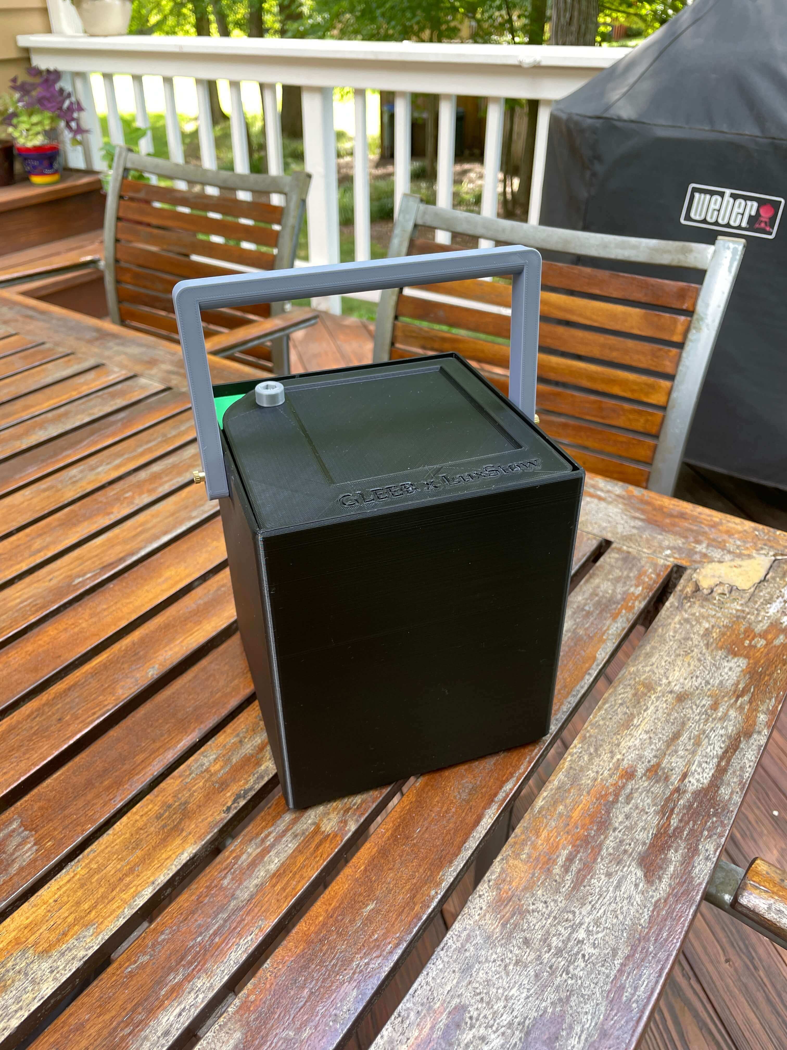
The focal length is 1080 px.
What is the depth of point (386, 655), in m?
0.875
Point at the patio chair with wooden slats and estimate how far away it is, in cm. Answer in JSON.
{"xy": [582, 336], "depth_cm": 159.4}
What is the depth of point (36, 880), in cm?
90.0
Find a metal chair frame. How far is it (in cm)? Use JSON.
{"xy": [600, 248], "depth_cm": 153.1}
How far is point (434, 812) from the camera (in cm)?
93.6
